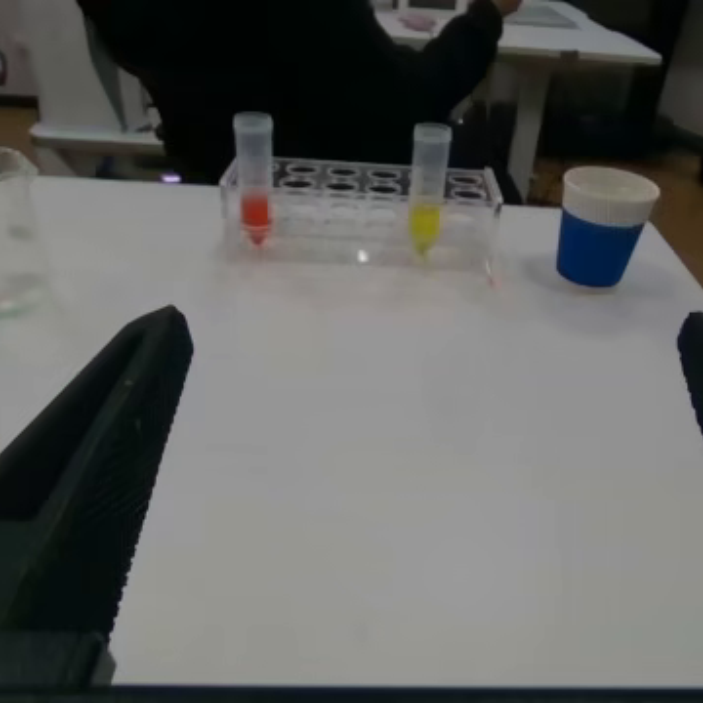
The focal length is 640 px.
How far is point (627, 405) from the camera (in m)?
0.437
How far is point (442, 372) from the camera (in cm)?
45.6
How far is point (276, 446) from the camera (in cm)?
38.5
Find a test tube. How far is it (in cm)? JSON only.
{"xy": [434, 135], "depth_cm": 52.0}
